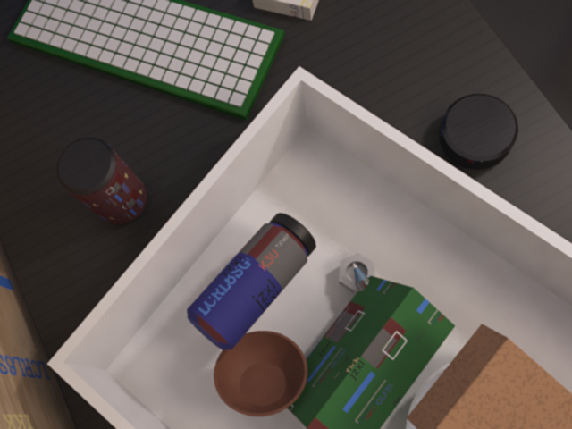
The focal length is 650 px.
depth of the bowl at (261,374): 68.6cm.
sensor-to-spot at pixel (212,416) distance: 71.7cm.
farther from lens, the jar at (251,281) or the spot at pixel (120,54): The spot at pixel (120,54).
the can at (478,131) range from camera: 75.2cm.
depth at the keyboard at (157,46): 84.7cm.
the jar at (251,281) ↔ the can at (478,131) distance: 31.7cm.
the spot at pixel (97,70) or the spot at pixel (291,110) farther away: The spot at pixel (97,70).
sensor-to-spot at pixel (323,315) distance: 73.8cm.
